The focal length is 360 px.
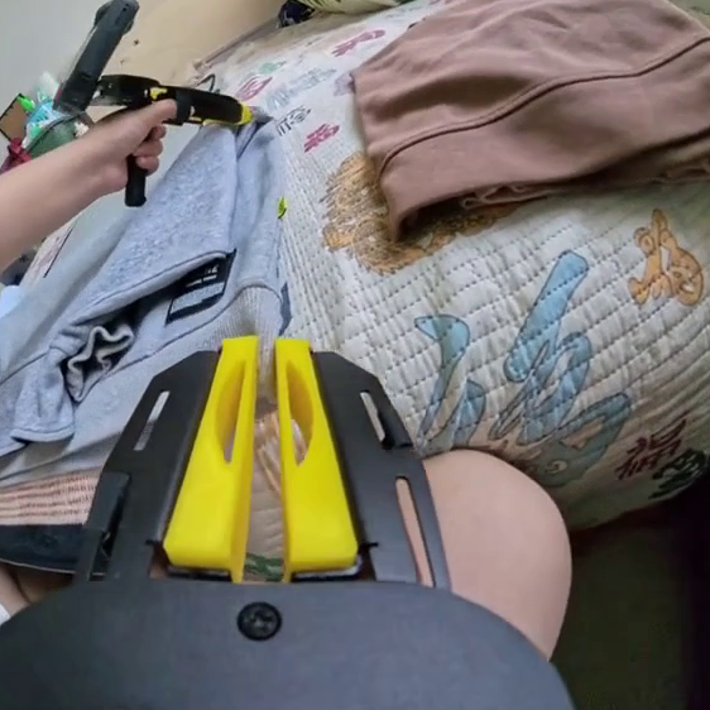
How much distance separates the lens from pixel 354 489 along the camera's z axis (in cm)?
7.3

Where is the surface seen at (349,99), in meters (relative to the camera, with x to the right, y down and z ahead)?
(0.010, -0.346, 0.420)

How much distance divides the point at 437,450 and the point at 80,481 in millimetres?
287

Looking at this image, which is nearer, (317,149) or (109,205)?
(317,149)

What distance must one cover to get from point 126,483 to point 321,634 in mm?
50

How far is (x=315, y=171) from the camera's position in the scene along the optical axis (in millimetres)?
349

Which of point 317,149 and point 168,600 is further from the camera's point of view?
point 317,149

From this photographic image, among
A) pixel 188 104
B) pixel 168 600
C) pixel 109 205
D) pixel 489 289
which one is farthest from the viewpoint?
pixel 109 205

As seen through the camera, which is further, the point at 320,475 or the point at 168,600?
the point at 320,475

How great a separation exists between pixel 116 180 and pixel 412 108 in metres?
0.296

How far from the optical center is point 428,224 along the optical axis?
0.247 metres

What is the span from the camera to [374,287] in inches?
9.44

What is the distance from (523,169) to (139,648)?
0.273 m

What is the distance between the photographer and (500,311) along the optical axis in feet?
0.679

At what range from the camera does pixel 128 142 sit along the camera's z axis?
0.260m

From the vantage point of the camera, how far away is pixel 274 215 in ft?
1.014

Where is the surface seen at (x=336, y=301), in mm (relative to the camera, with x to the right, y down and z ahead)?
(-12, -36, 240)

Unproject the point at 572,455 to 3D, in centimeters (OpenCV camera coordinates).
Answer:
(13.5, 5.9, 19.7)

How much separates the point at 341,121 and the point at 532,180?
0.282 metres

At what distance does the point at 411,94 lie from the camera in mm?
283

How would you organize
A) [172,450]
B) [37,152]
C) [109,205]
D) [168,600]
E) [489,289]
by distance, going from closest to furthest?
1. [168,600]
2. [172,450]
3. [489,289]
4. [109,205]
5. [37,152]

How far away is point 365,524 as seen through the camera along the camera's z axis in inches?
2.61

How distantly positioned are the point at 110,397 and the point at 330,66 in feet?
2.327
